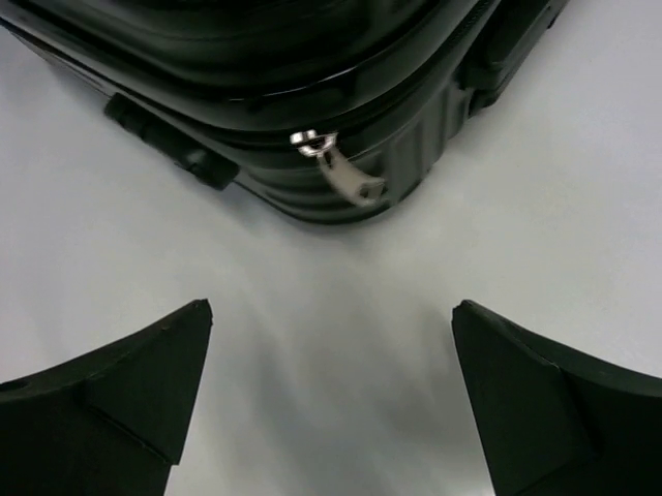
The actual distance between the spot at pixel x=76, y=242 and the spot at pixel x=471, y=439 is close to 280 mm.
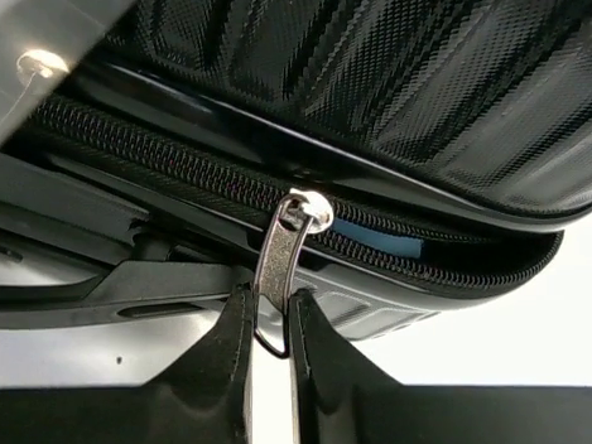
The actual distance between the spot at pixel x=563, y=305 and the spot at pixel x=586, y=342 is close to 24 mm.
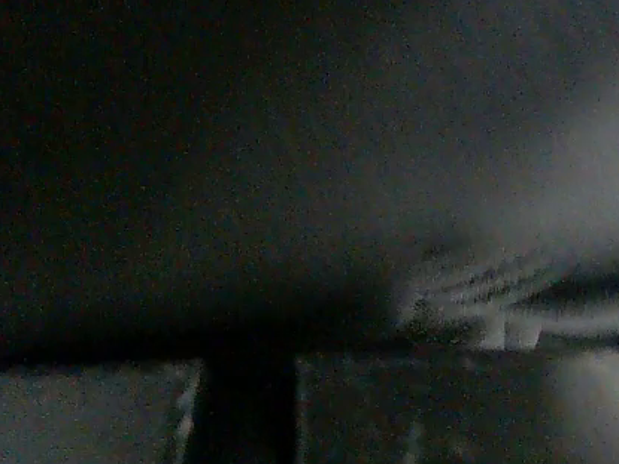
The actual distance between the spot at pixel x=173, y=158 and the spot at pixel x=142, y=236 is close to 9 mm.
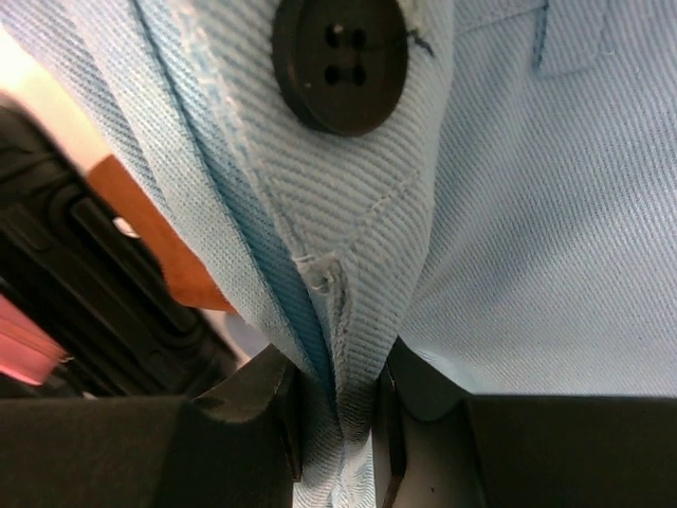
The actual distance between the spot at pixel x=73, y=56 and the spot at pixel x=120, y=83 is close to 9 mm.
